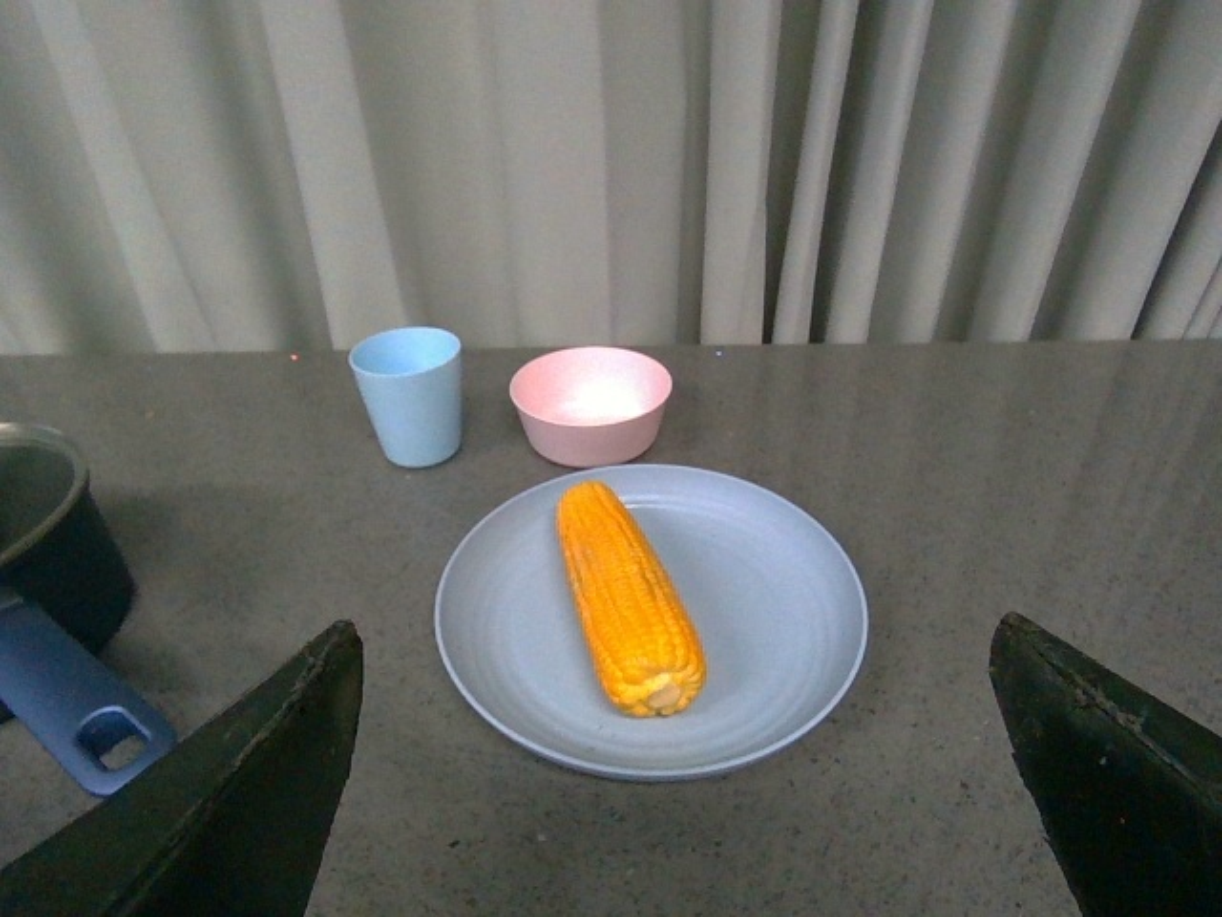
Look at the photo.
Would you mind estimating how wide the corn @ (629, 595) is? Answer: 49 mm
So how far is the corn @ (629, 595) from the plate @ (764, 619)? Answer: 89 mm
